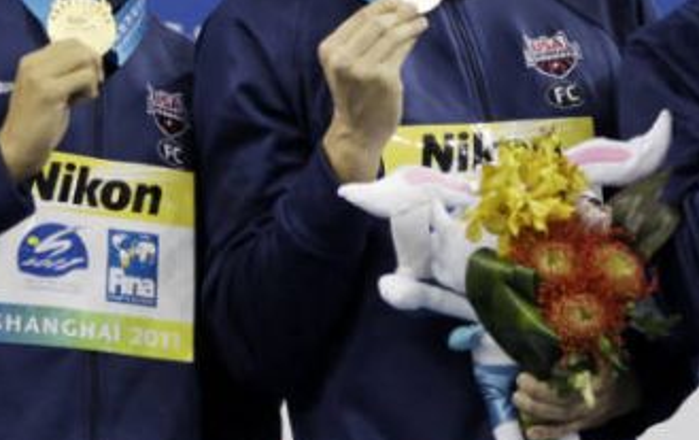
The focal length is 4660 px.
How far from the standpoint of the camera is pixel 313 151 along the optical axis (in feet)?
25.7

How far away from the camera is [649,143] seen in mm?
7471

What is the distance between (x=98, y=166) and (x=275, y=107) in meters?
0.32

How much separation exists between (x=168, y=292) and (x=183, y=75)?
0.53 meters

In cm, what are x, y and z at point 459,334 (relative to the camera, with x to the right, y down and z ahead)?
(18, 18, 747)

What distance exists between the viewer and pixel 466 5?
8.08 meters

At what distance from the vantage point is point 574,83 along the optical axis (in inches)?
315

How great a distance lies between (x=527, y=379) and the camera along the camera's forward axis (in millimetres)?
7332

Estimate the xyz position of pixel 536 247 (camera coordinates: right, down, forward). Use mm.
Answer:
(287, 42, 7168)

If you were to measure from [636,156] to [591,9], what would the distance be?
800mm

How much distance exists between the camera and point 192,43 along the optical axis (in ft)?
28.2

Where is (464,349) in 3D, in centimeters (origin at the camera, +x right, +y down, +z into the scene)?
(19, 21, 766)

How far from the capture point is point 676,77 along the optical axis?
7.74 meters

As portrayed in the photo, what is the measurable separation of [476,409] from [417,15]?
653 millimetres

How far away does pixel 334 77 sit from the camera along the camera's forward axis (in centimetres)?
739

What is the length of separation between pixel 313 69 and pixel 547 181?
36.0 inches

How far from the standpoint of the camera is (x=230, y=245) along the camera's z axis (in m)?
7.84

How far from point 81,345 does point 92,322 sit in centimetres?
5
